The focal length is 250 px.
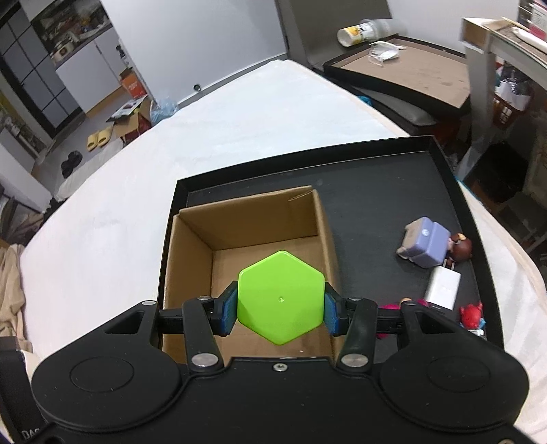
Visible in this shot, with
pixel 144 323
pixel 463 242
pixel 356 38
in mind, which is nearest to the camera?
pixel 144 323

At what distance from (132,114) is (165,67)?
1.082 ft

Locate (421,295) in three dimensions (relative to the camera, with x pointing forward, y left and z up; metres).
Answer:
(0.255, -0.163, -0.079)

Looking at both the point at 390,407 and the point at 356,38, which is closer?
the point at 390,407

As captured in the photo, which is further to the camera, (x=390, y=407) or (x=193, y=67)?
(x=193, y=67)

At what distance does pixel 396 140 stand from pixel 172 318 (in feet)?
1.160

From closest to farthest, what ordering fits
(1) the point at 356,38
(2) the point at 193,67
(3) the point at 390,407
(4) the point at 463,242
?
1. (3) the point at 390,407
2. (4) the point at 463,242
3. (1) the point at 356,38
4. (2) the point at 193,67

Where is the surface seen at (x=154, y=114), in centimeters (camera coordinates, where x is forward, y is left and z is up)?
(117.9, 69.4, 61.5)

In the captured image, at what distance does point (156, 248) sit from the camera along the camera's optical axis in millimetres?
364

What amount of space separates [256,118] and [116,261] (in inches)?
14.64

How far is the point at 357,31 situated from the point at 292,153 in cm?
54.5

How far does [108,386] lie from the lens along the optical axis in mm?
39

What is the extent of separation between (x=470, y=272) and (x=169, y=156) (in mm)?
549

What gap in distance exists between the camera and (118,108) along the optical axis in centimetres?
172.1

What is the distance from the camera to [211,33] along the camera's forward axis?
109.5cm

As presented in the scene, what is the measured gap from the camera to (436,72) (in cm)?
48.5

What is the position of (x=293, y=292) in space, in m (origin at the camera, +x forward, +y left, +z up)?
(0.120, -0.006, -0.032)

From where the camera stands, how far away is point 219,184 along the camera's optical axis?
38.6cm

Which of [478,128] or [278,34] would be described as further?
[278,34]

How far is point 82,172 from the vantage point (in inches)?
53.38

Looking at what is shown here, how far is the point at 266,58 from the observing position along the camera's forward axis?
138.4 centimetres

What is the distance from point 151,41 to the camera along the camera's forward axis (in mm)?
958

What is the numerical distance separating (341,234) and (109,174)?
21.34 inches
